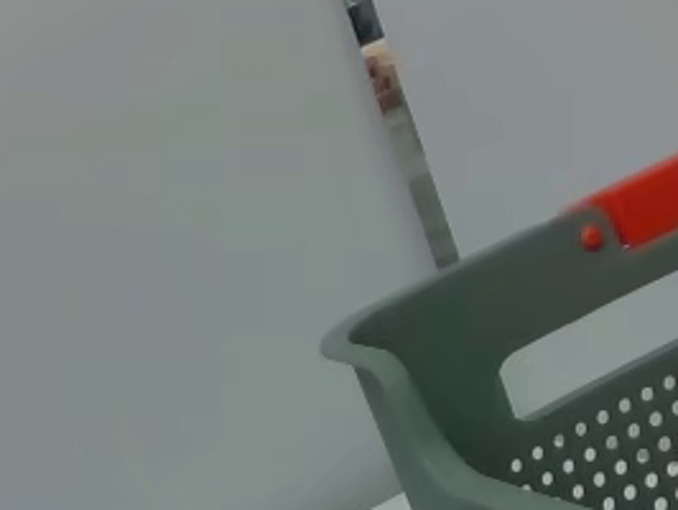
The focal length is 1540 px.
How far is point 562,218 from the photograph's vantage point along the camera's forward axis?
1.866 ft

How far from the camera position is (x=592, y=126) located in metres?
0.82

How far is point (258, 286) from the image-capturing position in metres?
0.91

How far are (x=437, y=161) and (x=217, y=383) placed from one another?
0.620 feet

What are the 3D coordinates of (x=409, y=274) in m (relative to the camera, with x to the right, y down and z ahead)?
(0.043, 0.012, 0.953)

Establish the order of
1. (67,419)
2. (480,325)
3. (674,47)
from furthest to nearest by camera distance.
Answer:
(67,419) > (674,47) > (480,325)

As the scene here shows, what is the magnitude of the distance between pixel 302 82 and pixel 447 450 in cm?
50.3

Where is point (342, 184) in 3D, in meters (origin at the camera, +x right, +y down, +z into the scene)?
(0.002, -0.042, 0.932)

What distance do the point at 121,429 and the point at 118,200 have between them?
0.13 m

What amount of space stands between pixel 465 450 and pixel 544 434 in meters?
0.03

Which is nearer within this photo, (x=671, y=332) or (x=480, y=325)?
(x=480, y=325)

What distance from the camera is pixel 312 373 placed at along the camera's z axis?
0.93m

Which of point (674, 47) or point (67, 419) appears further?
point (67, 419)

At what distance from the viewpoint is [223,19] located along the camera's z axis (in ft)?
2.94

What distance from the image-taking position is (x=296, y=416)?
36.50 inches

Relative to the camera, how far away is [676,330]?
2.713 feet

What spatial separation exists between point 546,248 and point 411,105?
38.7 centimetres

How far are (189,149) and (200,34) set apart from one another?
65 mm

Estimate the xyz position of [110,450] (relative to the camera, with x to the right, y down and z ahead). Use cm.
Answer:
(-13.2, 11.3, 88.1)

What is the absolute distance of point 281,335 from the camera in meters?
0.92

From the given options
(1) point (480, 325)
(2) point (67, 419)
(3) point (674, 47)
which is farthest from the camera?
(2) point (67, 419)

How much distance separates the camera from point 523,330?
561 millimetres
